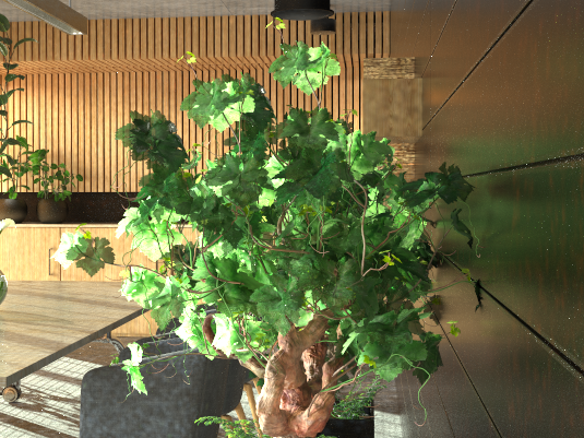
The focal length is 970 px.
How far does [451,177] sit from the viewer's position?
1.86 metres

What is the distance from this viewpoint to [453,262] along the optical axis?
8.28 ft

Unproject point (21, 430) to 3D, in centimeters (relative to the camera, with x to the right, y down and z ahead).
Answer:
(-185, 145, 654)

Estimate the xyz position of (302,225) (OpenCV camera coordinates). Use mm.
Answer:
(22, 14, 2068)

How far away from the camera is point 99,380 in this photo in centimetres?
432

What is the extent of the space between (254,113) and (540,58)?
0.90 m

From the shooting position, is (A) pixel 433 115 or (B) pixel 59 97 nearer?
(A) pixel 433 115

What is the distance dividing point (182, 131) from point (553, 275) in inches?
417

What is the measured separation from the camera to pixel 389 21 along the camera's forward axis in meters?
10.0

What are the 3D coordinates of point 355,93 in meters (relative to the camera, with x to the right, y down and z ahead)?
(0.73, -1.45, 11.20)

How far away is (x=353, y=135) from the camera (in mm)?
1965

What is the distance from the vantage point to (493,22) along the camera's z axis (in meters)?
1.70

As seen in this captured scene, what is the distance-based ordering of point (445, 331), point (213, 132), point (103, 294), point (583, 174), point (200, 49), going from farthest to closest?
point (213, 132) → point (200, 49) → point (103, 294) → point (445, 331) → point (583, 174)

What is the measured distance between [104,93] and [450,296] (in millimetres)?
9569

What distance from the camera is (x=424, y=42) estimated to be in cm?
385

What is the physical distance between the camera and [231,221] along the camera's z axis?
1863 millimetres

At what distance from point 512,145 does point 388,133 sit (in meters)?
2.55

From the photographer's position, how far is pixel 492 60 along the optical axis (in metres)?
1.72

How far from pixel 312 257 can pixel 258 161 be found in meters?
0.25

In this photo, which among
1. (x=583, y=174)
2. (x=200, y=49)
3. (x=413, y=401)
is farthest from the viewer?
(x=200, y=49)

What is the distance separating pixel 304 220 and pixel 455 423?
2.48ft

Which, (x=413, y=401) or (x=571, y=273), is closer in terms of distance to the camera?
(x=571, y=273)

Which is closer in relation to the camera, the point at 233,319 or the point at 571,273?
the point at 571,273
